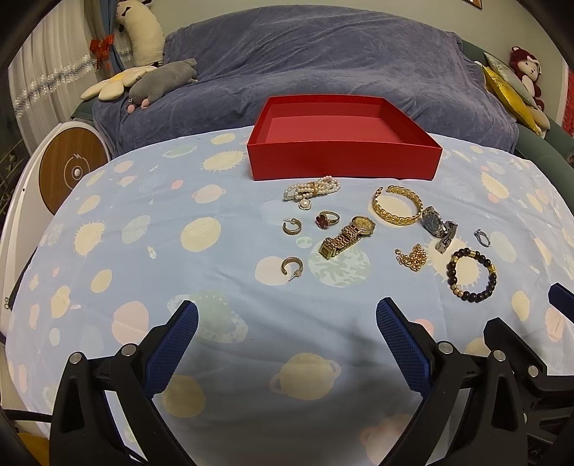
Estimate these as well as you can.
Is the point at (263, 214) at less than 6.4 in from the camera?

No

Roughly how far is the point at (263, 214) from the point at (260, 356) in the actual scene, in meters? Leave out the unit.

0.139

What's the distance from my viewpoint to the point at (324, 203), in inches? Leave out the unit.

9.1

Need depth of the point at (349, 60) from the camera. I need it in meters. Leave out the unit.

0.839

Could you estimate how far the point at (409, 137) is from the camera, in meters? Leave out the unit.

0.294

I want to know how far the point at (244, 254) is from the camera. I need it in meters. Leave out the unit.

0.194

